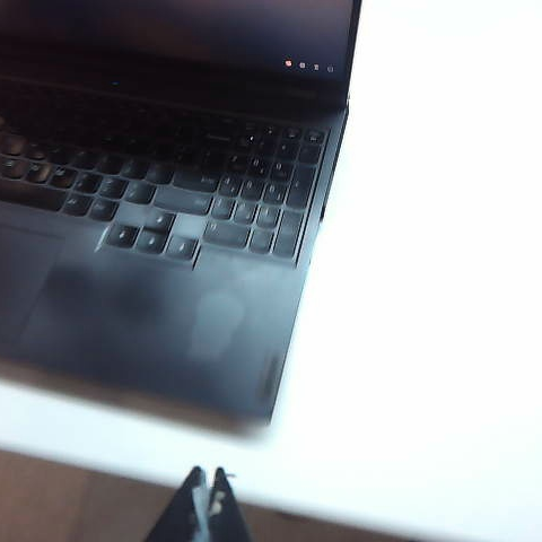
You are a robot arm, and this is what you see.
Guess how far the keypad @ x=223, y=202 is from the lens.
13.6 inches.
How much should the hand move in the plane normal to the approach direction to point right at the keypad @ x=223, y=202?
0.6 inches left, 2.4 inches down.
